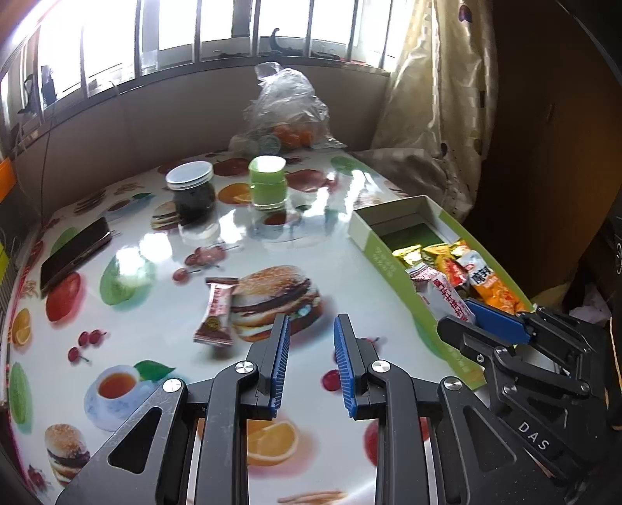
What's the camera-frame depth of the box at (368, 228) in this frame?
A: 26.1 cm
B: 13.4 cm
A: 26.1 cm

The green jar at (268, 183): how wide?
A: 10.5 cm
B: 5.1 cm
B: 5.1 cm

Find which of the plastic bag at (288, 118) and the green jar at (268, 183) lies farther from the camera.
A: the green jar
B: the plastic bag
B: the plastic bag

